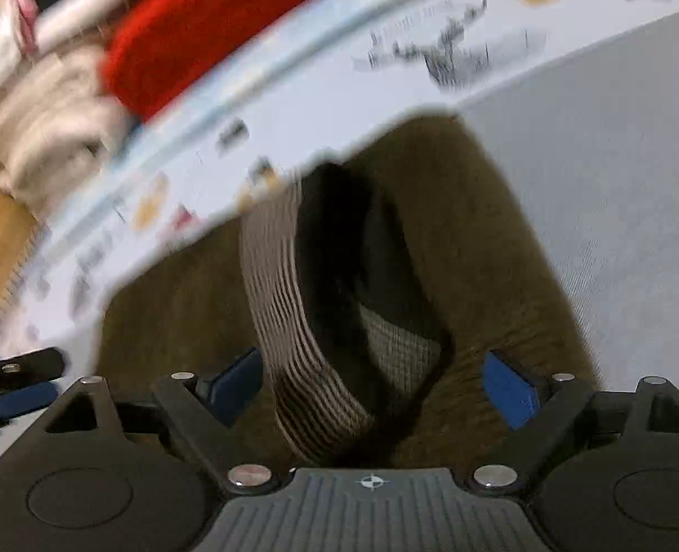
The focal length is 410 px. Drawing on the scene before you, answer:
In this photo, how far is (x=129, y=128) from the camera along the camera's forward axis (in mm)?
955

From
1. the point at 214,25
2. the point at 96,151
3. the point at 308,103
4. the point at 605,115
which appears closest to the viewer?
the point at 605,115

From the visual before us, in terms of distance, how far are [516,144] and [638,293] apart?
0.14m

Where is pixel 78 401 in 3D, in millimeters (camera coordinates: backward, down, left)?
(-78, 29, 59)

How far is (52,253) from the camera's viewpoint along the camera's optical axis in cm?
88.9

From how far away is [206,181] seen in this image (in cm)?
52.7

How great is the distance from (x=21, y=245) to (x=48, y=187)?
246 mm

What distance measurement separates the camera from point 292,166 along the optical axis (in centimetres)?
41.9

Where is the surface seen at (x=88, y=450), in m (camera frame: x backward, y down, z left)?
(-0.059, 0.031, 0.044)

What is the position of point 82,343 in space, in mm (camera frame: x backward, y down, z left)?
(-496, 96, 357)

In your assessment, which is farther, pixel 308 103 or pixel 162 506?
pixel 308 103

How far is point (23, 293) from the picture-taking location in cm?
90.8

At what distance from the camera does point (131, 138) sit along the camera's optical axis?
982 mm

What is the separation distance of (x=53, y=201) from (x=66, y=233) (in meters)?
0.36

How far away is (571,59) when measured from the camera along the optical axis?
0.916 ft

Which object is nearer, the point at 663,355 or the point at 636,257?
the point at 663,355

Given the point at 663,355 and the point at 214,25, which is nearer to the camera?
the point at 663,355

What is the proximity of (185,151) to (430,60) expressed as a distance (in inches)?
17.59

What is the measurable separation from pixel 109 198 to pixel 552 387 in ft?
2.99

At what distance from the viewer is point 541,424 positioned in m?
0.07

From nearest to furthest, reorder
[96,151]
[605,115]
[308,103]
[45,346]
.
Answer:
[605,115], [308,103], [45,346], [96,151]

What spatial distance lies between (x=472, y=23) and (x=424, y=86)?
0.12 m

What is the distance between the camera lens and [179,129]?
0.74m
